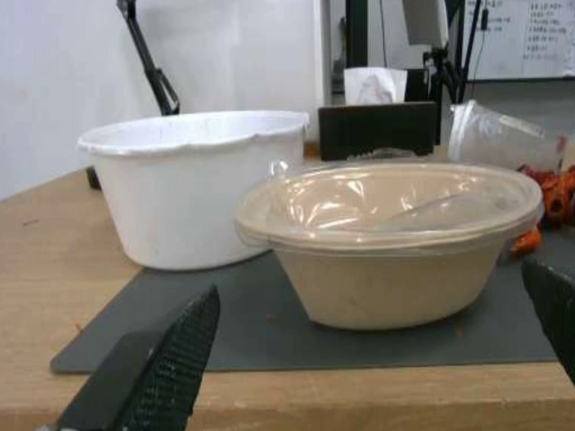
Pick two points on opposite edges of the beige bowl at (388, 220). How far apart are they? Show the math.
Real size ≈ 13.0 cm
Edges: (386, 162), (394, 328)
Apparent size = √((394 - 386)² + (328 - 162)²) = 166 px
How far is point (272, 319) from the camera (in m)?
0.27
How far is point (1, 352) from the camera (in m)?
0.25
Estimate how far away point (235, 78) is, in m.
0.77
